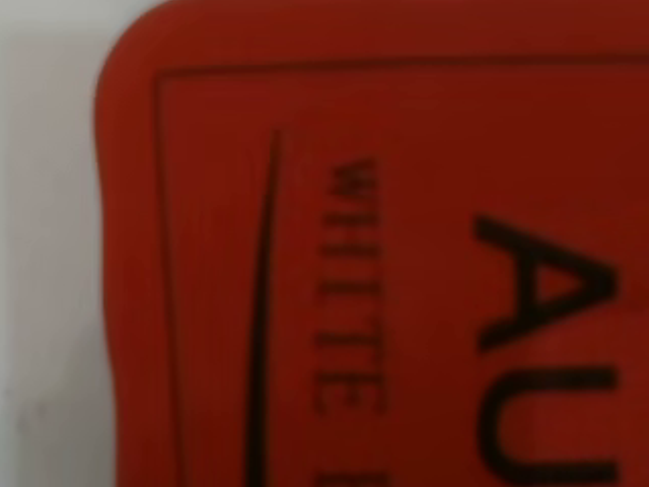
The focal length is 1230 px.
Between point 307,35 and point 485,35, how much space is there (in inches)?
0.59

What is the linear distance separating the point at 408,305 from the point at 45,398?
42 millimetres

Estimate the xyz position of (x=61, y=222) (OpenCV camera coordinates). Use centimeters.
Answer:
(-2.6, -0.2, 12.4)

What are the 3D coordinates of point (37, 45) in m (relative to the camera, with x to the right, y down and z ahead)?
(-0.027, -0.019, 0.120)

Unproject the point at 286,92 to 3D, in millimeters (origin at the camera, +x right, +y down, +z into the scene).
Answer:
(-3, -13, 105)

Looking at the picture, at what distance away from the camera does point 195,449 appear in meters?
0.108

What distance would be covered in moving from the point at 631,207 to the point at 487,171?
0.013m

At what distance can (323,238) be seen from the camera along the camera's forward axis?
4.16 inches

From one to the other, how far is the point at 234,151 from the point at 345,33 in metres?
0.014

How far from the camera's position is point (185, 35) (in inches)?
4.13

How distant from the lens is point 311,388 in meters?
0.107

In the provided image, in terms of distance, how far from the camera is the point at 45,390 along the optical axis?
127mm

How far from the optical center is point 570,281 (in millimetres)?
105

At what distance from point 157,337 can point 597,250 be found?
0.039 m

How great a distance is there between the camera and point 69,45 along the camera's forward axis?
120mm

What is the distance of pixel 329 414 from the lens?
10.7cm

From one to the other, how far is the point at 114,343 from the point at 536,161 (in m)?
0.039

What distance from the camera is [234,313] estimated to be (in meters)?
0.107
